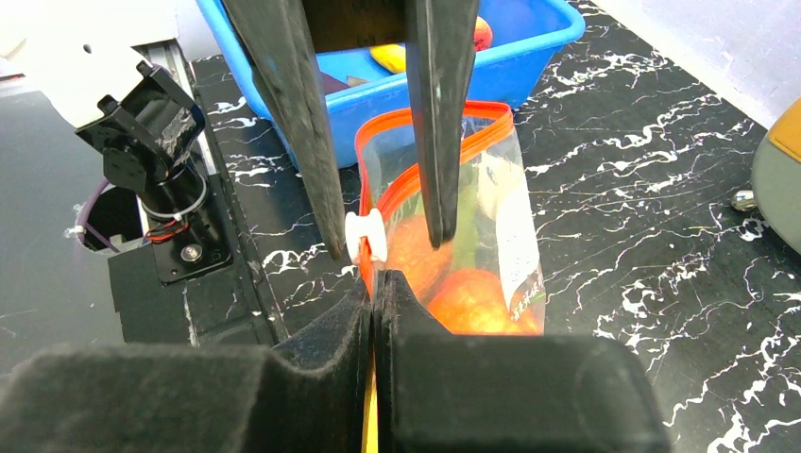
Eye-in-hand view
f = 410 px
**What's the lateral misalignment of the blue bin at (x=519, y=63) relative to the jaws, in millimetres?**
right: 148 mm

**How far is the blue bin from where the picture was taken, in millimetres?**
approximately 462 mm

